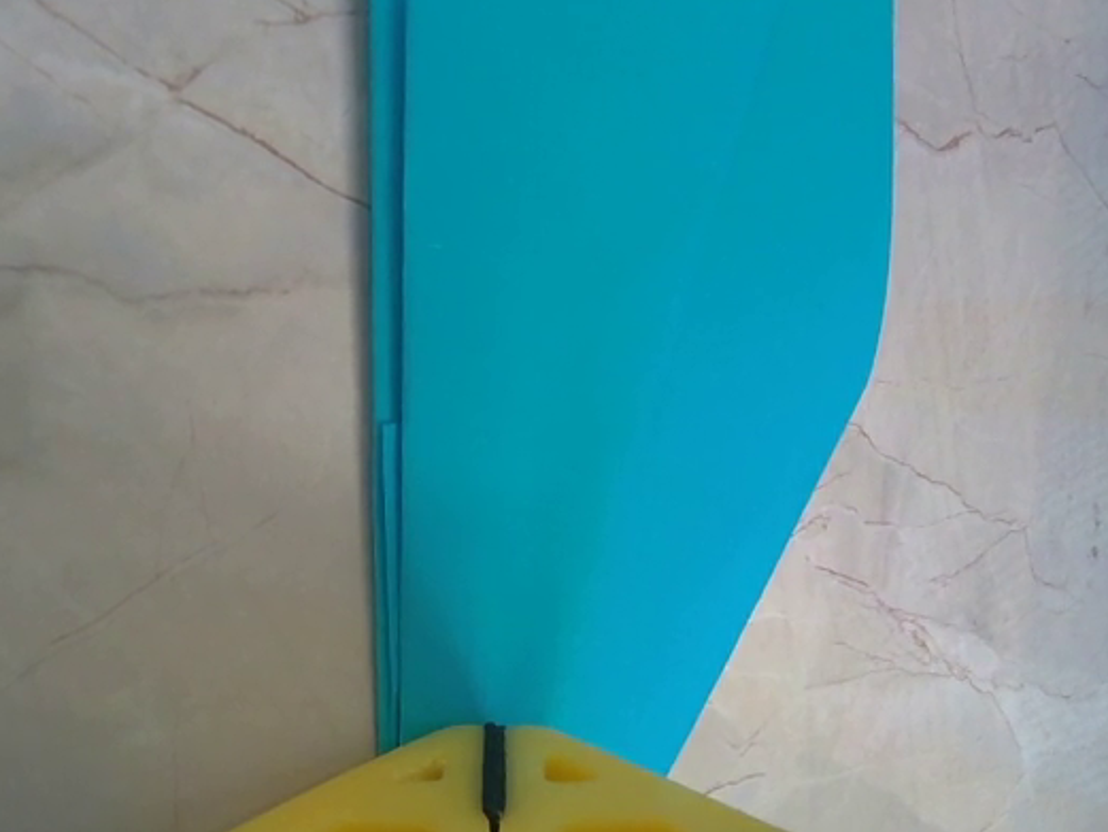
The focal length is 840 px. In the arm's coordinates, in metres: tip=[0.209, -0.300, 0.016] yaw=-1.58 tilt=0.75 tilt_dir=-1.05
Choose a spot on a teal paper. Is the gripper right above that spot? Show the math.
Teal paper: pixel (639, 218)
Going straight down, the gripper lands at: (475, 765)
Error right in the image ~ 0.021 m
Error up in the image ~ 0.062 m
Image right, in the arm's axes = (cos(yaw), sin(yaw)) = (cos(-1.58), sin(-1.58)) = (-0.009, -1.000)
Image up, in the arm's axes = (-sin(yaw), cos(yaw)) = (1.000, -0.009)
Move = error right * image right + error up * image up = 0.021 * (-0.009, -1.000) + 0.062 * (1.000, -0.009) = (0.062, -0.022) m
Target = tip + move = (0.209, -0.300) + (0.062, -0.022) = (0.271, -0.322) m
Length of the move = sqrt(0.062**2 + (-0.022)**2) = 0.066 m
Lined up (within 0.02 m)? 0.066 >= 0.02, so no
